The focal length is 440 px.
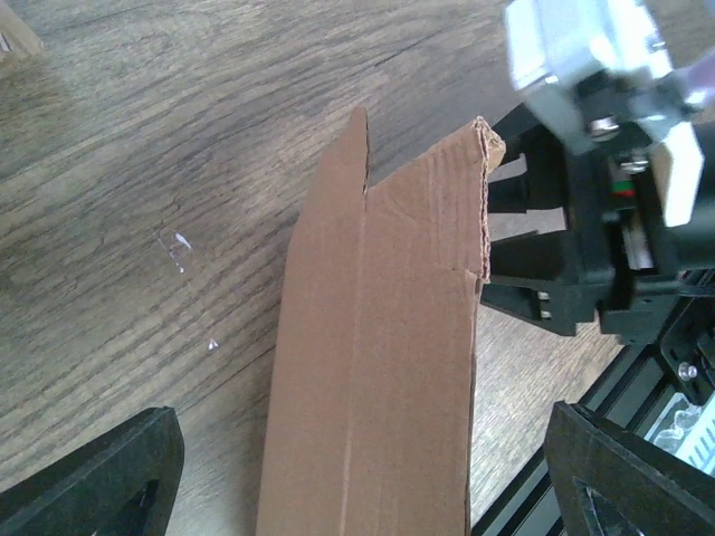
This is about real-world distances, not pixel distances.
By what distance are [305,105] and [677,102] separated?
0.778 ft

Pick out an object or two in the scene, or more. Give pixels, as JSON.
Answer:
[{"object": "box wall", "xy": [380, 367]}]

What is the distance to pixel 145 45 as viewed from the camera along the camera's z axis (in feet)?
0.88

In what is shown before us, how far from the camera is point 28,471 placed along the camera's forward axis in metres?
0.21

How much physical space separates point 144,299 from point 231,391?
72 millimetres

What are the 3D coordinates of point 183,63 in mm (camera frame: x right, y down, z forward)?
(-113, -132, 275)

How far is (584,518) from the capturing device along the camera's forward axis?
8.0 centimetres

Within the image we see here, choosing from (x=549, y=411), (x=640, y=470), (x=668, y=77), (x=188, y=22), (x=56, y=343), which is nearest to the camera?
(x=640, y=470)

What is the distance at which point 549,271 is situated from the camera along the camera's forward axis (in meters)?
0.15

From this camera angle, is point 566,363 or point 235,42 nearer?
point 235,42

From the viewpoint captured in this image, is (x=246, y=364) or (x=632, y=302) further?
(x=246, y=364)

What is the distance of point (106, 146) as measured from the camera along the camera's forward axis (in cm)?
25.1

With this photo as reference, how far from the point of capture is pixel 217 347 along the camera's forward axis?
0.834 ft

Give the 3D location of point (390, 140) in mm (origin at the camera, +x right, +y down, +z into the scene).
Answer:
(21, -96, 318)

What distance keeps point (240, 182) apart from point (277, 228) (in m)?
0.04

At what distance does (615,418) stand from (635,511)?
33.3 cm

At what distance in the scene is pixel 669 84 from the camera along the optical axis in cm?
10.4

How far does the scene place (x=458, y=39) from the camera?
0.36 metres
